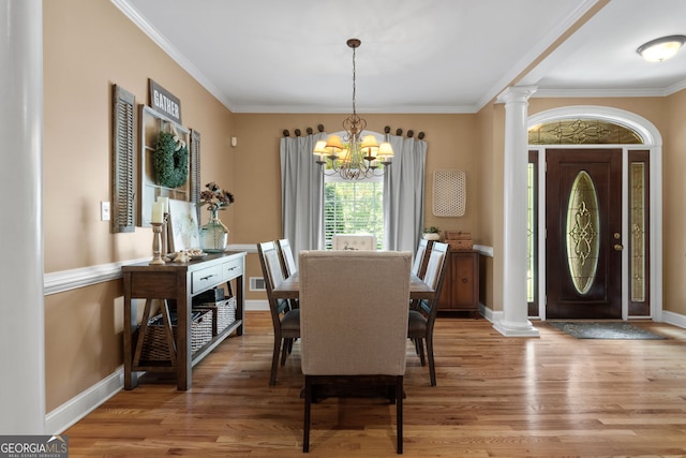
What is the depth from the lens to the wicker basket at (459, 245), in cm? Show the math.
Edges: (445, 242), (473, 242)
True size across the line of sight ≈ 33.8 cm
Size in pixels = 473 − 445 = 28 px
Focal length ≈ 390 px
Distance from the camera = focal length × true size / size in pixels = 390 × 33.8 / 28 = 470.8 cm
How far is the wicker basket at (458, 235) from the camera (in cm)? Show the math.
Edges: (444, 235), (471, 235)
True size across the line of sight ≈ 33.2 cm
Size in pixels = 471 − 444 = 27 px
Distance from the camera = focal length × true size / size in pixels = 390 × 33.2 / 27 = 479.6 cm
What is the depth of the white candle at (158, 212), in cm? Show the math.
Edges: (158, 202), (157, 223)
True size across the line of sight ≈ 15.3 cm
Size in pixels = √((158 − 157)² + (223 − 202)²) = 21 px
Distance from the camera = focal length × true size / size in pixels = 390 × 15.3 / 21 = 284.1 cm
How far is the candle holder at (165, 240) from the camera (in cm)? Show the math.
Edges: (165, 213), (166, 262)
True size across the line of sight ≈ 37.0 cm
Size in pixels = √((166 − 165)² + (262 − 213)²) = 49 px
Distance from the camera = focal length × true size / size in pixels = 390 × 37.0 / 49 = 294.5 cm
